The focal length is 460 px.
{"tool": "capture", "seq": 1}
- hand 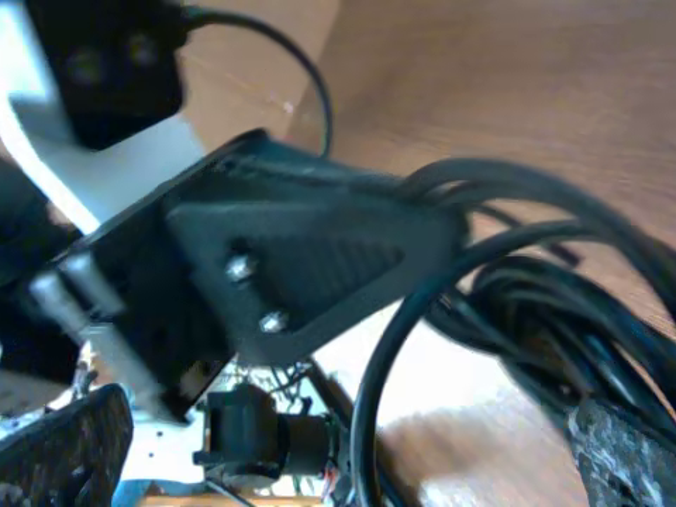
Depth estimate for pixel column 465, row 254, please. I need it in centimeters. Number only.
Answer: 12.1
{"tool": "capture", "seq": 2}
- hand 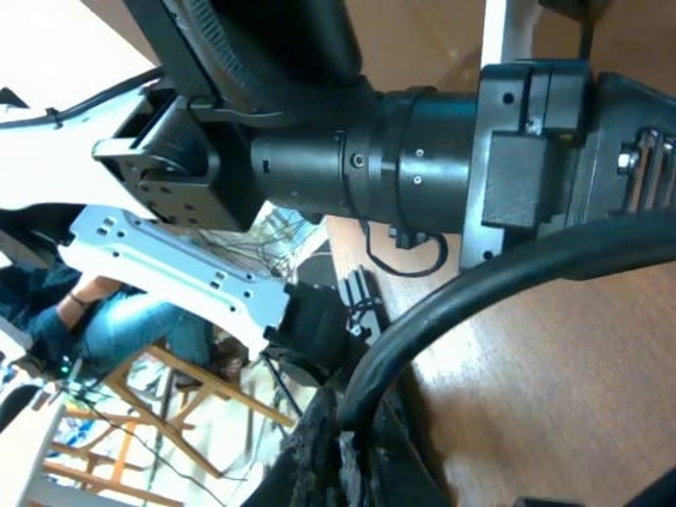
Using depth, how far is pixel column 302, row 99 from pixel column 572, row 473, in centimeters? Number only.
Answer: 34.4
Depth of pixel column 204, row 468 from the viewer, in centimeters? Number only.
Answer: 200.2
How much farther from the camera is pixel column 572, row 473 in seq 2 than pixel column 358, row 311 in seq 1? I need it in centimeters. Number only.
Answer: 20.3
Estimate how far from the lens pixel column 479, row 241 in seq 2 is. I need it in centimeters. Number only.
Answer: 13.6
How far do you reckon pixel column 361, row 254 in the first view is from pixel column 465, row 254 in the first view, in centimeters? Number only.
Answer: 2.8
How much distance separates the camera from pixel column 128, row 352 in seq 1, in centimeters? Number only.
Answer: 12.9
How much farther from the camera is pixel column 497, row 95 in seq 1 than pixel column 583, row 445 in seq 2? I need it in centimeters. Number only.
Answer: 12.6
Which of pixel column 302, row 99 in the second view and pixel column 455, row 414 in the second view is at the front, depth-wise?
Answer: pixel column 302, row 99 in the second view
